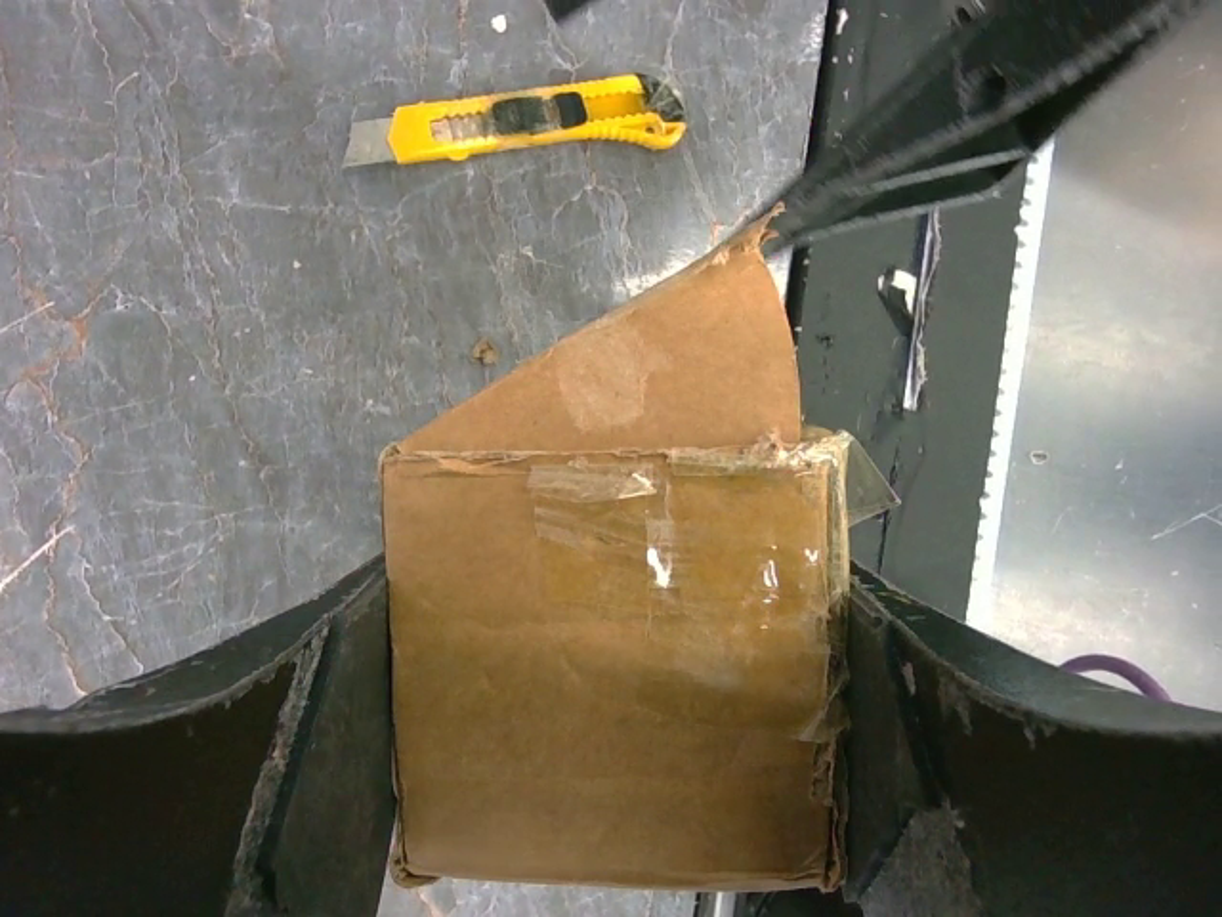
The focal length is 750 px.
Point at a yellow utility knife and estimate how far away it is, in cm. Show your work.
Position in the image: (634, 109)
Opposite edges: (352, 128), (681, 110)
Size in pixels = √((681 - 352)² + (128 - 110)²) = 329 px
Physical size ≈ 14.3 cm
Depth = focal length × physical size / size in pixels = 750 × 14.3 / 329 = 32.6 cm
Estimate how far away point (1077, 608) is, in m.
0.404
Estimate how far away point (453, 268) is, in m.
0.325
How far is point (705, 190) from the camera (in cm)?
34.7
